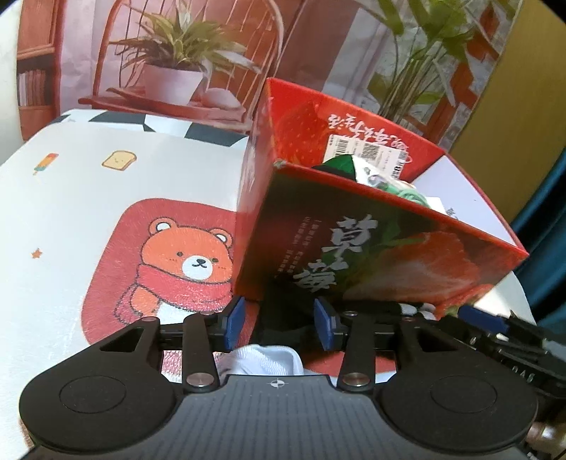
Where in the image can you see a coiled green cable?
[396,186]

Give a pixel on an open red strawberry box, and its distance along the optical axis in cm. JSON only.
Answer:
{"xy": [371, 255], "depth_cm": 18.0}

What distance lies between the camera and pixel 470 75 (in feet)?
1.420

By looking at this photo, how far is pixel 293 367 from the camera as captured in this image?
14.9 cm

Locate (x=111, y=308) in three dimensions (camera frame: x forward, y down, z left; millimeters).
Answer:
(172, 54, 130)

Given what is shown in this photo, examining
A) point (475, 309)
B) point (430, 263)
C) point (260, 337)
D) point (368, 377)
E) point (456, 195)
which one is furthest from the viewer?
point (456, 195)

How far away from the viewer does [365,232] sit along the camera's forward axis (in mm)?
164

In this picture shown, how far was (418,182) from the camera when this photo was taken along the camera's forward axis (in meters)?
0.384

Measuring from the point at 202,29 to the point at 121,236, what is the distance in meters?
0.459

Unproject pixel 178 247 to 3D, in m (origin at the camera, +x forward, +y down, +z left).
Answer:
(0.234, 0.008, 0.093)

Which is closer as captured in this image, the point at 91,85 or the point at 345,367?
the point at 345,367

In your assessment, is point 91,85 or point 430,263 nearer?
point 430,263

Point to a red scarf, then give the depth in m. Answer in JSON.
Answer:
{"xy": [187, 287], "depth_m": 0.210}

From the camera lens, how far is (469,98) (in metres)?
0.480

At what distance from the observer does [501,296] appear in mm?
355

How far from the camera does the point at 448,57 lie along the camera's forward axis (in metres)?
0.416

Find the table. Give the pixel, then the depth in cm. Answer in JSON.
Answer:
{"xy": [88, 198], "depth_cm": 23.5}

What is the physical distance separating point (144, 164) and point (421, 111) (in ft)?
2.008

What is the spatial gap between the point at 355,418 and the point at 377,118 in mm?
366

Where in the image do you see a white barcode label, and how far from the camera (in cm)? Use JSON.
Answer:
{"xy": [368, 152], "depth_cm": 35.9}

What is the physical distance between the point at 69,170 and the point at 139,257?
0.593 ft

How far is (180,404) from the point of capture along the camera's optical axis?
1.96 inches
